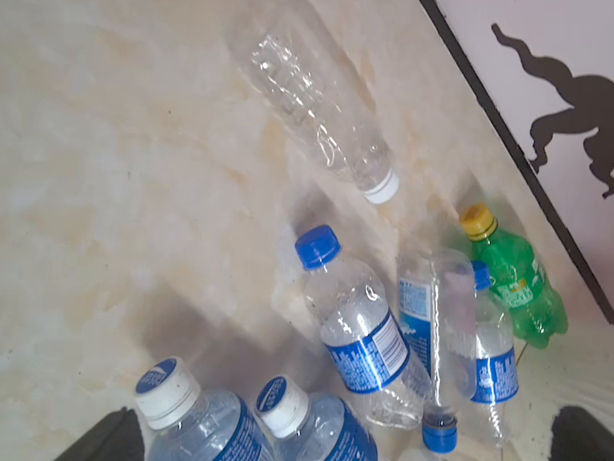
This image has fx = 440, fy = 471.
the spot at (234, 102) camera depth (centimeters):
30.6
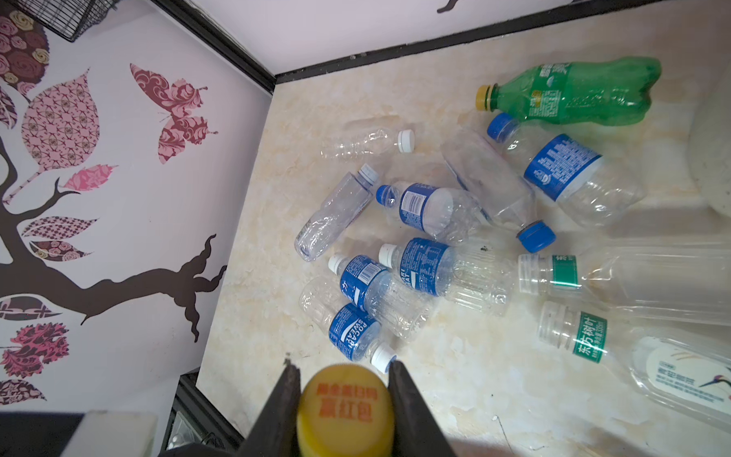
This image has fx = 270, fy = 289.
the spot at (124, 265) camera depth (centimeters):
51.6
